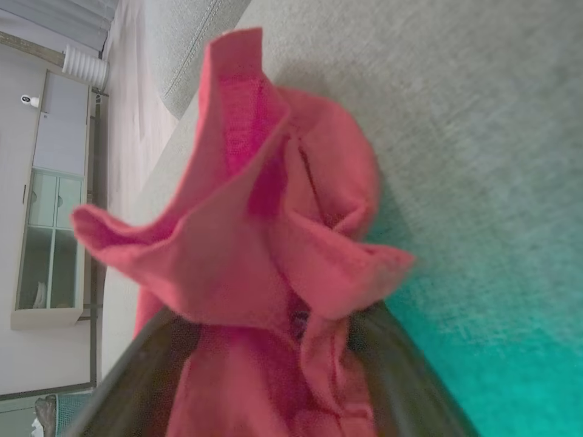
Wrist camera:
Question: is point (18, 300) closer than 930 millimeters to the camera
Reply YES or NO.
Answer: NO

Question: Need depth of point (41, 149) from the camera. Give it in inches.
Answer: The camera sees point (41, 149) at a depth of 79.4 inches.

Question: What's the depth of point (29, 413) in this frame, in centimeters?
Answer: From where the picture was taken, point (29, 413) is about 154.5 centimeters away.

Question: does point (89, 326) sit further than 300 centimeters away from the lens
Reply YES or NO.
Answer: NO

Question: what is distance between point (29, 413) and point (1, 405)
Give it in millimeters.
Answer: Measured in 3D, the distance from point (29, 413) to point (1, 405) is 156 millimeters.

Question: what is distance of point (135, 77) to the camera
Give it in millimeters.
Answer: Relative to the camera, point (135, 77) sits at a depth of 1987 millimeters.

